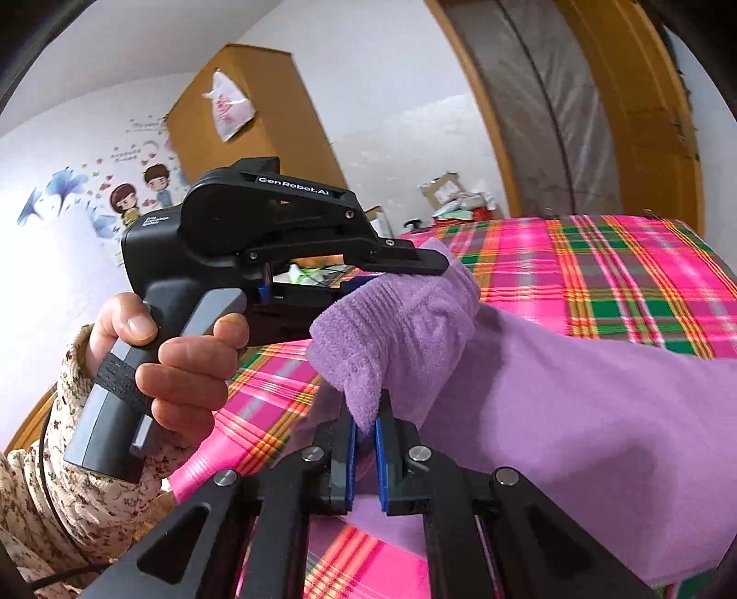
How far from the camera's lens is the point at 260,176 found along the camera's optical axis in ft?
0.36

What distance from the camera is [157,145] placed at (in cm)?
121.9

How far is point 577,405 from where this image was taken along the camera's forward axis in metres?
0.16

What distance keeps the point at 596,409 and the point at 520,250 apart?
1.105 ft

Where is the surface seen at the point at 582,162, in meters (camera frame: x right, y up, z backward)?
(1.360, 1.006, -1.161)

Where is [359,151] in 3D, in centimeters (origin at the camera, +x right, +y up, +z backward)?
(-3.8, 106.8, -152.5)

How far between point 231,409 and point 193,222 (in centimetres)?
28.8

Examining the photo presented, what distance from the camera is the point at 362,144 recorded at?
1.49m

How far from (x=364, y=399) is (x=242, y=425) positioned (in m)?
0.25

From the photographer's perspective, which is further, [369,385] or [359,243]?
[359,243]

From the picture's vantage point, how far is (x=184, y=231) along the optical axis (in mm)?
109

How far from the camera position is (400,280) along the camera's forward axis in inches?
6.25

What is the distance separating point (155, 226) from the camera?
107 mm

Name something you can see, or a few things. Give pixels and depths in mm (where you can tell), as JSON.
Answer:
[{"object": "plaid cloth", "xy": [599, 277], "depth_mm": 270}, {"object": "garment", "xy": [576, 415], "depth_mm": 151}, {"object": "floral sleeve", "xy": [60, 498]}]

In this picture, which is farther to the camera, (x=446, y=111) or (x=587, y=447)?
(x=446, y=111)

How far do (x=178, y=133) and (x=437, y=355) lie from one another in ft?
6.90

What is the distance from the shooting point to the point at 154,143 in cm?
119.7

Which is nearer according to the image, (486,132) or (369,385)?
(369,385)
